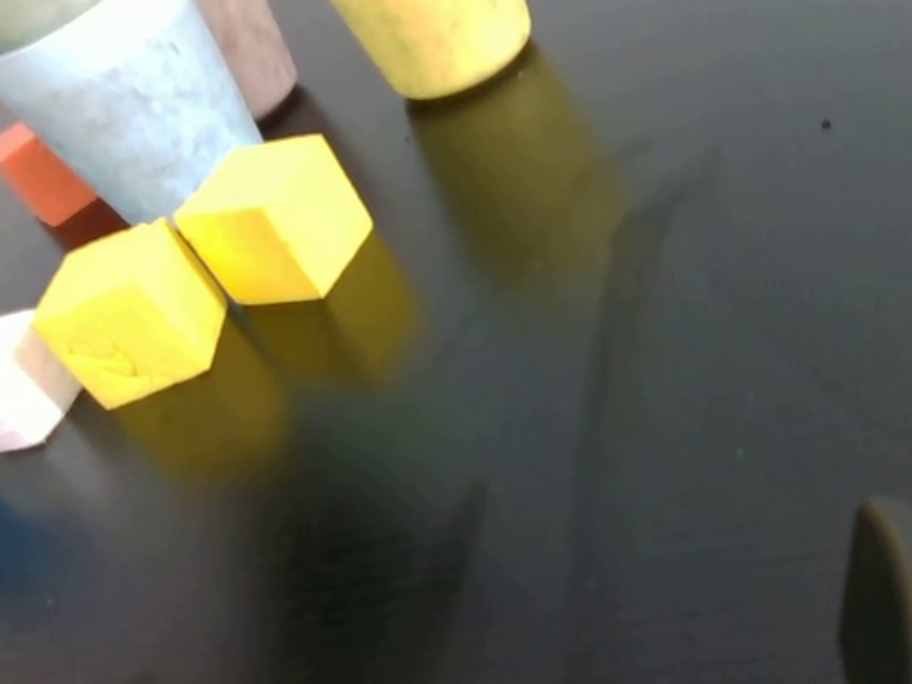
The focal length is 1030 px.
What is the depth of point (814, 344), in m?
0.21
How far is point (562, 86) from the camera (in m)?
0.34
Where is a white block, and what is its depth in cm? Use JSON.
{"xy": [21, 390], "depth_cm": 30.8}
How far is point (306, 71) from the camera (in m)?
0.47
